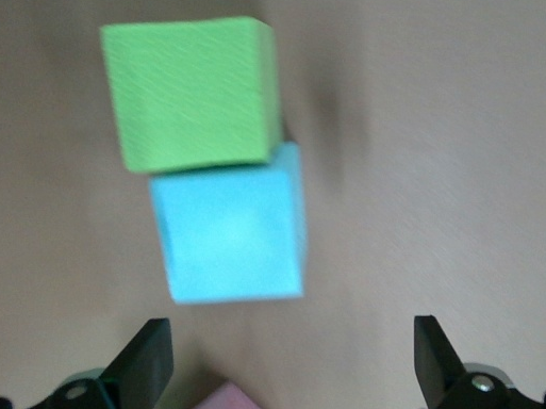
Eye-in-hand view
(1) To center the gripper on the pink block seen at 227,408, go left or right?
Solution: left
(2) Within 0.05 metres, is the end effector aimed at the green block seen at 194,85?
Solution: Nope
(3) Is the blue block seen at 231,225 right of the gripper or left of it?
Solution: left
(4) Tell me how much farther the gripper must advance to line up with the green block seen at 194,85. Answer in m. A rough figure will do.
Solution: 0.01
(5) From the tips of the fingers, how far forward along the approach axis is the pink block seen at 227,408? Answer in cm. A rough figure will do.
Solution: 8
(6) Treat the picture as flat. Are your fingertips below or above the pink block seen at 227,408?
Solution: Above
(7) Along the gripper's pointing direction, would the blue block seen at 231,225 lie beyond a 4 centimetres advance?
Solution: Nope
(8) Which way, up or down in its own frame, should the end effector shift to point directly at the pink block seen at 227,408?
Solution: down
